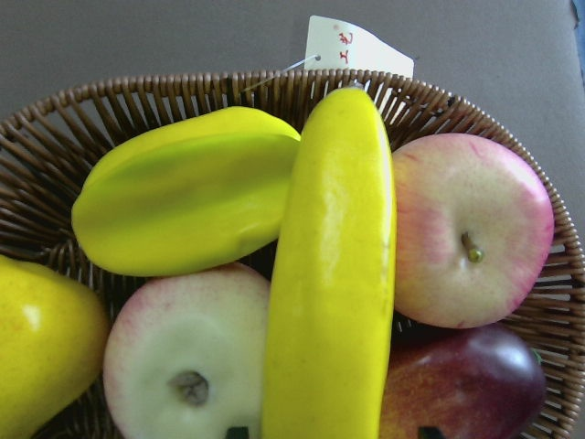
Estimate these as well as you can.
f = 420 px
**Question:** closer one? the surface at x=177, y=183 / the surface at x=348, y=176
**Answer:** The surface at x=348, y=176

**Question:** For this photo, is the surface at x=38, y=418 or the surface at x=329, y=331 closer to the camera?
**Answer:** The surface at x=329, y=331

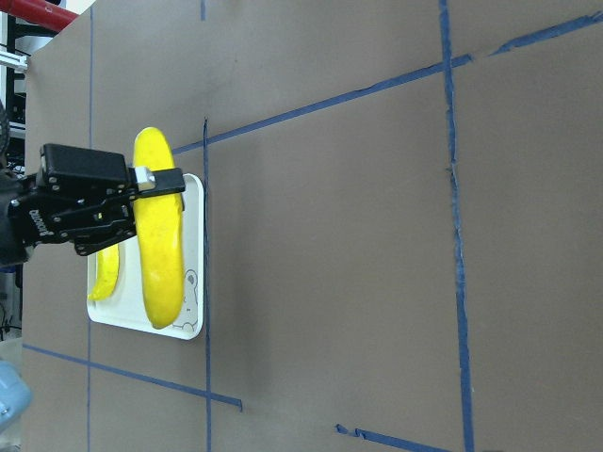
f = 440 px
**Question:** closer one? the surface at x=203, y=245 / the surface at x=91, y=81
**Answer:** The surface at x=203, y=245

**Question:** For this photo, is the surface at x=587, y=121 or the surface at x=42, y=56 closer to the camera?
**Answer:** The surface at x=587, y=121

